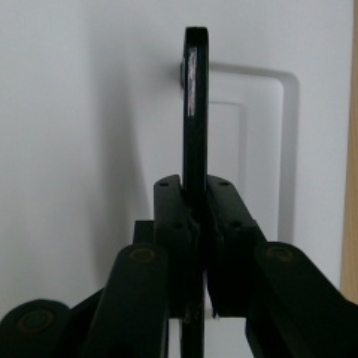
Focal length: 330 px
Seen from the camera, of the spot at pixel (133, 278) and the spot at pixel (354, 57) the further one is the spot at pixel (354, 57).
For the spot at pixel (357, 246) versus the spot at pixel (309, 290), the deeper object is the spot at pixel (357, 246).
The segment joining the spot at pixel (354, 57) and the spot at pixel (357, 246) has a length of 8 inches.
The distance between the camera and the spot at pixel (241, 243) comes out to 3 inches.
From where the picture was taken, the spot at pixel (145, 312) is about 2 inches away.
